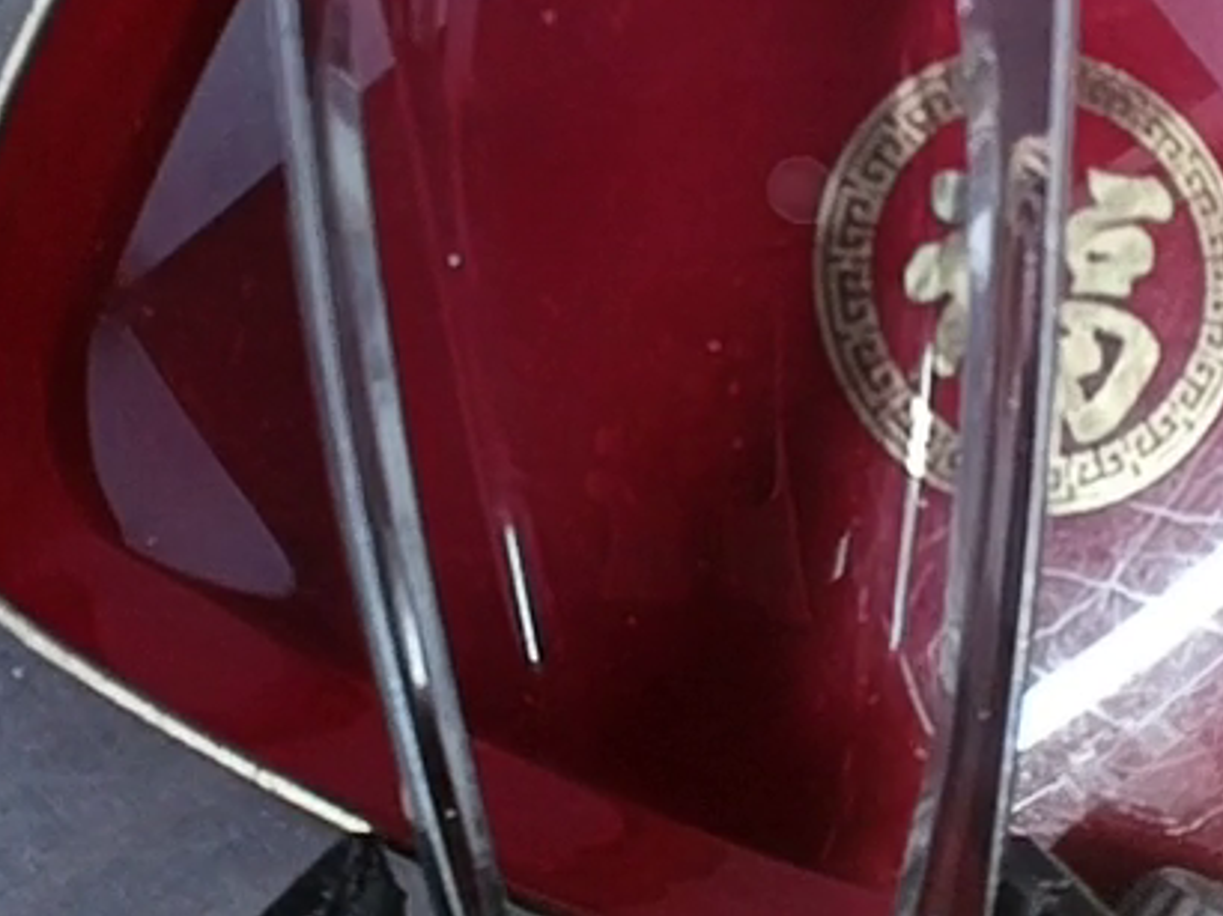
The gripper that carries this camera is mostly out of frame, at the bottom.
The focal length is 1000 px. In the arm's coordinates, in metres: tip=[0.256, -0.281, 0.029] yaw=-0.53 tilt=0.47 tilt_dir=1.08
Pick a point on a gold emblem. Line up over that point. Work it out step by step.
Gold emblem: pixel (1158, 305)
Where the gripper would land: (689, 840)
Offset right in the picture ≈ 0.056 m
Offset up in the picture ≈ 0.062 m
Picture right, in the arm's axes = (cos(yaw), sin(yaw)) = (cos(-0.53), sin(-0.53)) = (0.863, -0.506)
Picture up, in the arm's axes = (-sin(yaw), cos(yaw)) = (0.506, 0.863)
Move = offset right × picture right + offset up × picture up = 0.056 × (0.863, -0.506) + 0.062 × (0.506, 0.863) = (0.080, 0.025) m
Target = tip + move = (0.256, -0.281) + (0.080, 0.025) = (0.336, -0.256) m
Distance to move = √(0.080² + 0.025²) = 0.084 m
Lined up before the move (within 0.02 m)? 0.084 ≥ 0.02, so no
